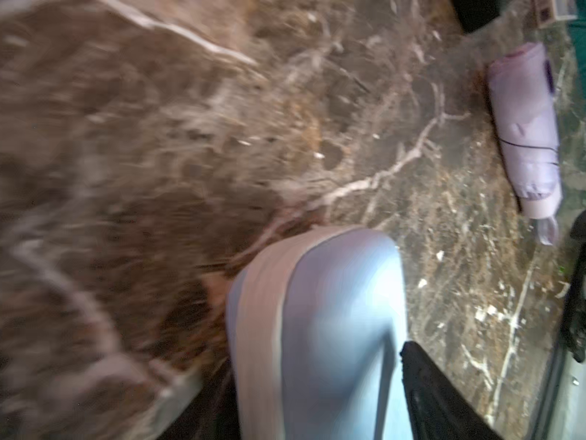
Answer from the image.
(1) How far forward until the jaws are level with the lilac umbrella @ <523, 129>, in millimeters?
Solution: 175 millimeters
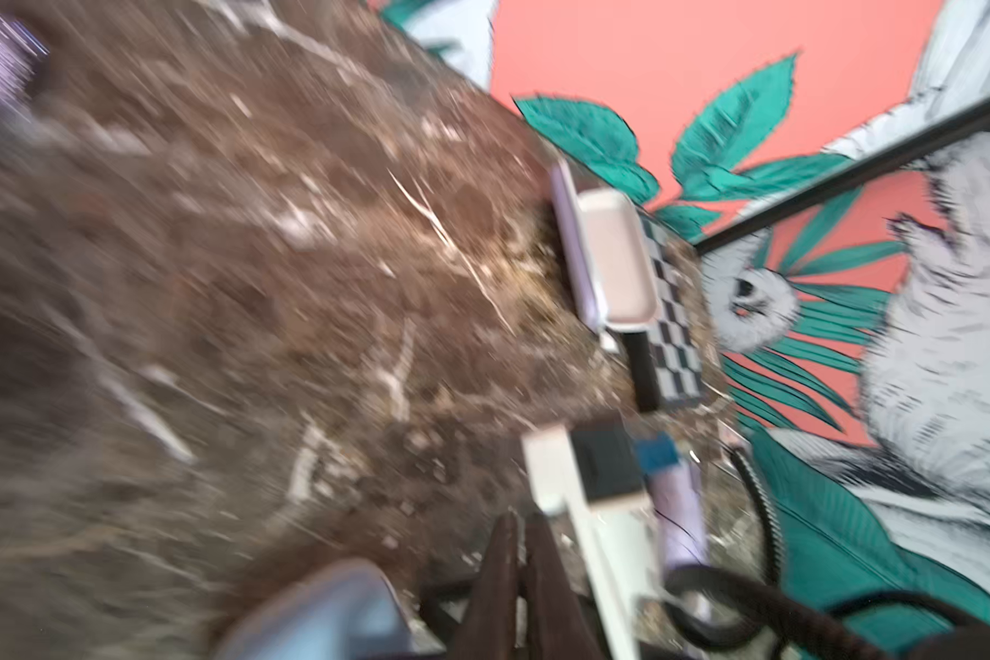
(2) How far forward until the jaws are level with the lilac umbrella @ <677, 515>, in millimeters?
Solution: 202 millimeters
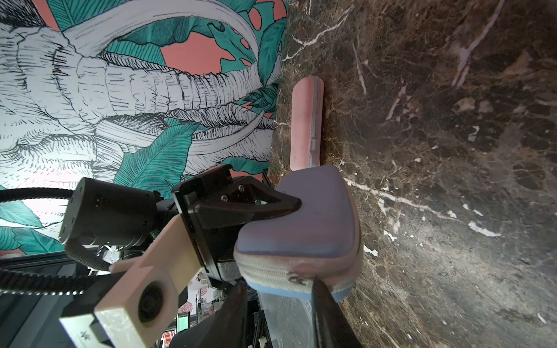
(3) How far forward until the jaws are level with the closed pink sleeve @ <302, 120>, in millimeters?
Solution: 315 millimeters
